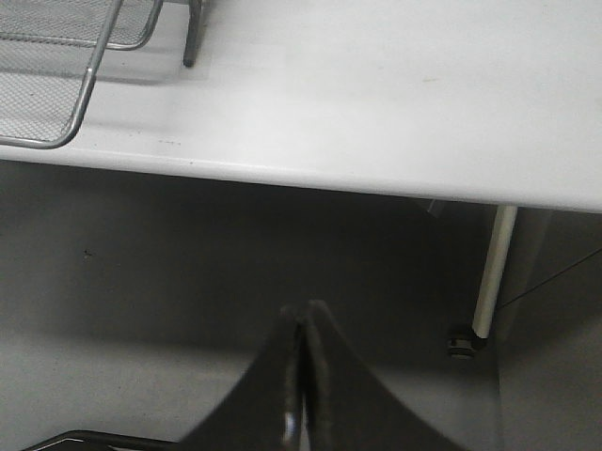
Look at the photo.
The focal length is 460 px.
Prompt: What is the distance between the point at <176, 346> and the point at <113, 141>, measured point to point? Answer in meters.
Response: Approximately 0.751 m

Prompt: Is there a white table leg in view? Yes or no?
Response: Yes

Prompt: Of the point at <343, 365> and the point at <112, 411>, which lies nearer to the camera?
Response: The point at <343, 365>

